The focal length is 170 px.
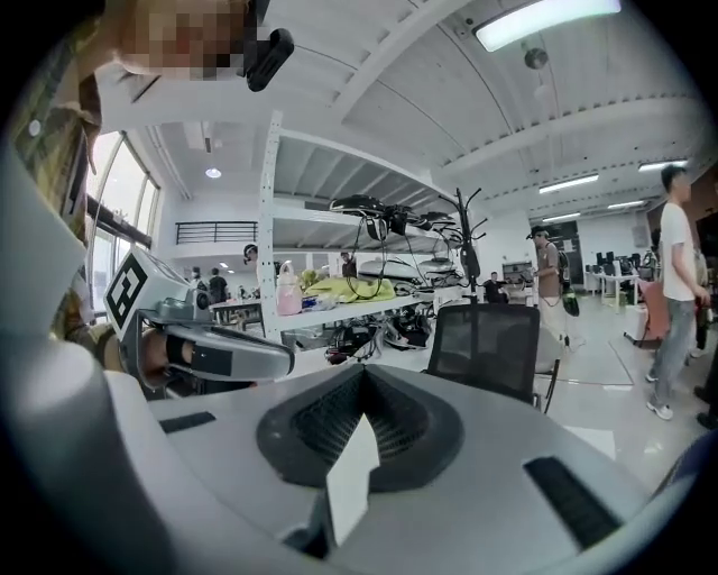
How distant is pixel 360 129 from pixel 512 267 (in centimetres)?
492.5

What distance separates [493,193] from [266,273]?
15.007 ft

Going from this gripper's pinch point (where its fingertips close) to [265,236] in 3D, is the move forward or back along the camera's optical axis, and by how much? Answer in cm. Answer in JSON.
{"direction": "forward", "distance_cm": 45.6}

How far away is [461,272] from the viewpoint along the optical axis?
4.695 ft

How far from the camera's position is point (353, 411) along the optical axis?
9.1 cm

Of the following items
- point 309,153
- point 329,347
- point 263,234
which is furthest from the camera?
point 329,347

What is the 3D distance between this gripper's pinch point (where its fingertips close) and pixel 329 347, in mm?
1090

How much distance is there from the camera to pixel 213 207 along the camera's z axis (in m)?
4.857

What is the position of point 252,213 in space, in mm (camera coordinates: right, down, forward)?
(-4304, -2667, 5719)

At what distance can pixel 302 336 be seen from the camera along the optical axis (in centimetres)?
280.2

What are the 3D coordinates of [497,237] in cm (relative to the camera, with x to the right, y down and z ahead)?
(389.0, -127.7, 404.6)

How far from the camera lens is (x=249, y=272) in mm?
5825

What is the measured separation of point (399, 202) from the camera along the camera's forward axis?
1539mm

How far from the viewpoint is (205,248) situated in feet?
15.814

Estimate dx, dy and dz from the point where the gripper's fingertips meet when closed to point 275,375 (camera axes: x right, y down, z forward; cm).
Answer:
(-6.4, 2.4, 1.3)

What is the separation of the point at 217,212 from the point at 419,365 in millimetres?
7745

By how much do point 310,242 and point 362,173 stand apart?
0.596 m

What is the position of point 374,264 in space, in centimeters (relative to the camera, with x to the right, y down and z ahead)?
(7.9, -11.8, 113.9)

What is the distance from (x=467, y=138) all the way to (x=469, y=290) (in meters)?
2.146

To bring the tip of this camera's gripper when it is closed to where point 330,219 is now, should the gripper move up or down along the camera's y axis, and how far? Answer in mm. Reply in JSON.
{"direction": "up", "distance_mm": 326}

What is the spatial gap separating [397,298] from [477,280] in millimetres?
672

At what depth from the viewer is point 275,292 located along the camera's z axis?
22.70 inches

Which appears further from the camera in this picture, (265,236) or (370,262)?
(370,262)

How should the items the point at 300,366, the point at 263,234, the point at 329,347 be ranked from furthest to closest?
the point at 329,347, the point at 300,366, the point at 263,234

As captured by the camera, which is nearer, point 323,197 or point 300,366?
point 300,366

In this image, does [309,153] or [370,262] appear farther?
[370,262]

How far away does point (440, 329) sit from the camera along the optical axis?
809mm
